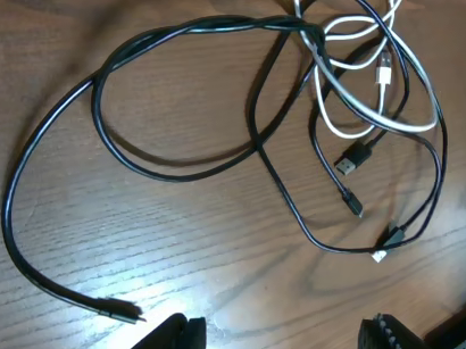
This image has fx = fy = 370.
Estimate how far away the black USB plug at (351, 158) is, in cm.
34.0
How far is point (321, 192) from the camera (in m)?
0.322
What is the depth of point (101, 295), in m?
0.243
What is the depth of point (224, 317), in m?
0.299
